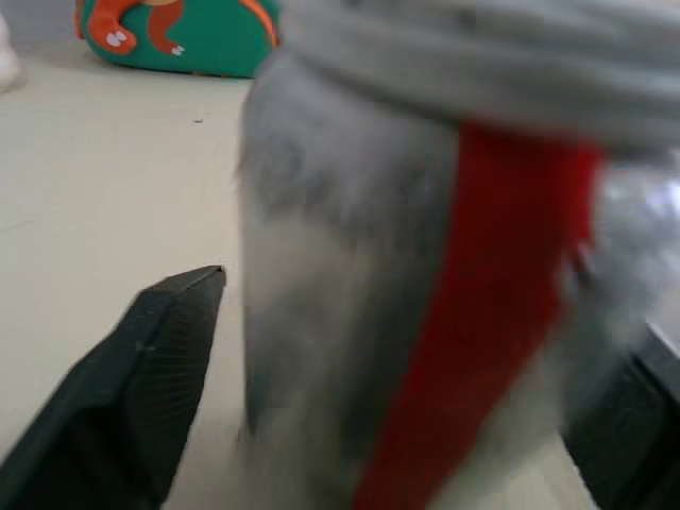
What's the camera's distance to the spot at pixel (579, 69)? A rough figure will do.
0.06 m.
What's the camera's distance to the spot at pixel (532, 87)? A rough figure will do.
0.06 m.
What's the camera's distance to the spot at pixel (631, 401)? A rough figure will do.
0.06 m.
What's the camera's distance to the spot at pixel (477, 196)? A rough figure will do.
0.06 m.
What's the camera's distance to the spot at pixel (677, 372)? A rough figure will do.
0.06 m.
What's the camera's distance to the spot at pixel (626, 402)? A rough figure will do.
0.06 m.
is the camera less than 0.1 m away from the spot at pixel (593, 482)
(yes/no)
Yes.
